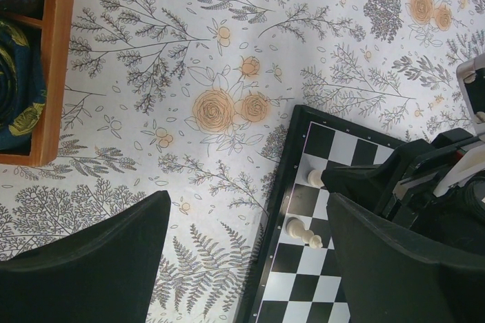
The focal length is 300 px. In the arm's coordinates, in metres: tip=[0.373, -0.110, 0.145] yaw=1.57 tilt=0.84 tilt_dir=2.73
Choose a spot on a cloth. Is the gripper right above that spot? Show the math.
Cloth: at (1, 85)
Where the gripper would land: (191, 164)
Error right in the image ≈ -0.125 m
Error up in the image ≈ 0.062 m
Image right, in the arm's axes = (cos(yaw), sin(yaw)) = (cos(1.57), sin(1.57)) = (0.001, 1.000)
Image up, in the arm's axes = (-sin(yaw), cos(yaw)) = (-1.000, 0.001)
Move = error right · image right + error up · image up = -0.125 · (0.001, 1.000) + 0.062 · (-1.000, 0.001) = (-0.062, -0.125) m
Goal = tip + move = (0.373, -0.110) + (-0.062, -0.125) = (0.311, -0.235) m
Length of the move = √((-0.062)² + (-0.125)²) = 0.140 m
Lined up (within 0.02 m)? 0.140 ≥ 0.02, so no
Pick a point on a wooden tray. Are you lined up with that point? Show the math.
Wooden tray: at (54, 25)
Where the gripper would land: (191, 164)
Error right in the image ≈ -0.093 m
Error up in the image ≈ 0.098 m
Image right, in the arm's axes = (cos(yaw), sin(yaw)) = (cos(1.57), sin(1.57)) = (0.001, 1.000)
Image up, in the arm's axes = (-sin(yaw), cos(yaw)) = (-1.000, 0.001)
Move = error right · image right + error up · image up = -0.093 · (0.001, 1.000) + 0.098 · (-1.000, 0.001) = (-0.098, -0.093) m
Goal = tip + move = (0.373, -0.110) + (-0.098, -0.093) = (0.275, -0.203) m
Length of the move = √((-0.098)² + (-0.093)²) = 0.135 m
Lined up (within 0.02 m)? 0.135 ≥ 0.02, so no
